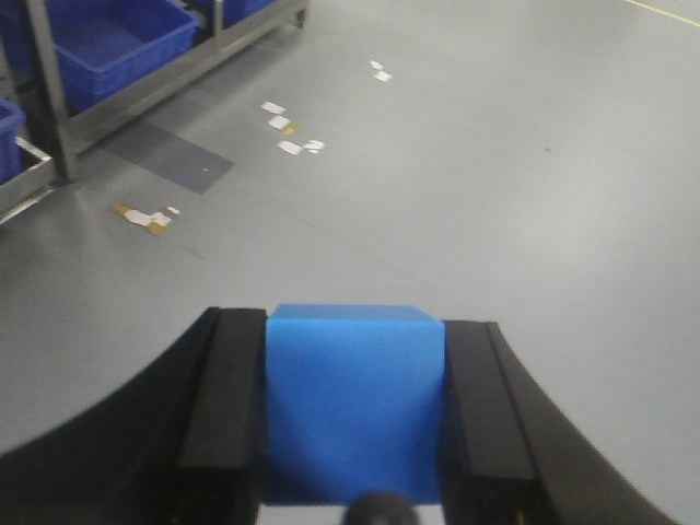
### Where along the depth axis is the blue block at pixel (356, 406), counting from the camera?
~0.12m

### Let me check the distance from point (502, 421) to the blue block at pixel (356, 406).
~0.04m

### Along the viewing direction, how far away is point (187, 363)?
~0.10m

